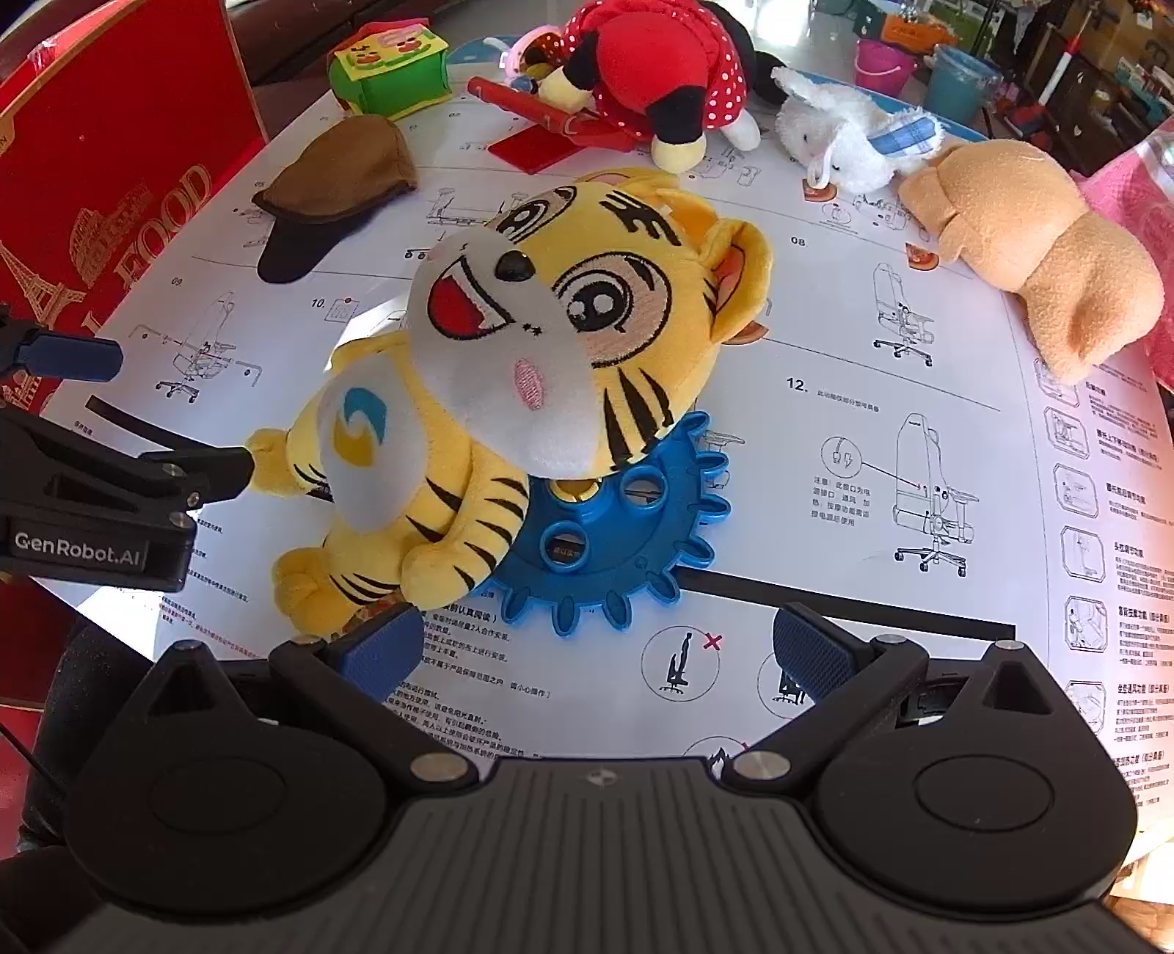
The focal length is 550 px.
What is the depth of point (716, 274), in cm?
16.7
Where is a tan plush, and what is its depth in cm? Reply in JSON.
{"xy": [1000, 207], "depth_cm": 24.0}
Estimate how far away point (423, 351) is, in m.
0.161
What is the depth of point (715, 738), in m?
0.193
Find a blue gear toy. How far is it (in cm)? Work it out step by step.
Position in the image: (596, 548)
Edge pixels: (498, 586), (718, 496)
Apparent size = √((718 − 498)² + (586 − 496)²) = 238 px
Physical size ≈ 9.5 cm
Distance from the camera = focal length × physical size ÷ apparent size = 550 × 9.5 ÷ 238 = 22.0 cm
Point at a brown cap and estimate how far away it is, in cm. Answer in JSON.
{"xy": [356, 166], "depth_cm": 29.9}
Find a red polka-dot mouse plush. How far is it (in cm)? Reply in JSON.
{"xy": [666, 71], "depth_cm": 24.9}
